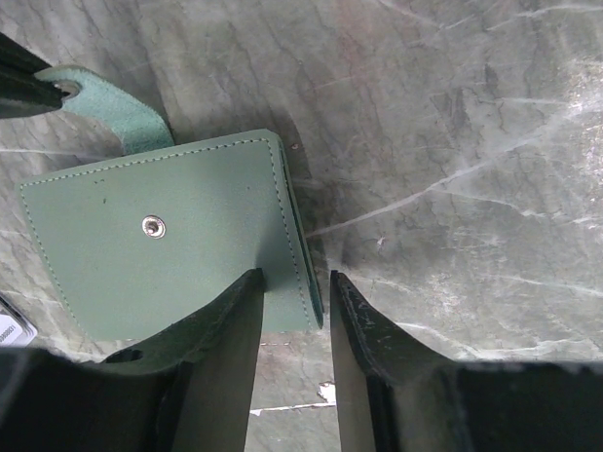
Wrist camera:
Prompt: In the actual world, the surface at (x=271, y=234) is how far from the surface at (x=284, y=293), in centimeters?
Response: 2.4cm

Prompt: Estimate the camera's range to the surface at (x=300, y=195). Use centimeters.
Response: 15.3cm

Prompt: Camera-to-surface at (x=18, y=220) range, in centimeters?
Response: 19.2cm

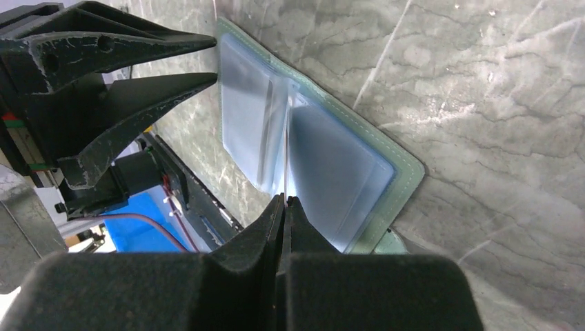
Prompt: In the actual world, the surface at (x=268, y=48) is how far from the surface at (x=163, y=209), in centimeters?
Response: 54.8cm

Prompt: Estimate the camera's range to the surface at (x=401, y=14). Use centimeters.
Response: 10.6cm

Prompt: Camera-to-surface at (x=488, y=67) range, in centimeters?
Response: 9.1cm

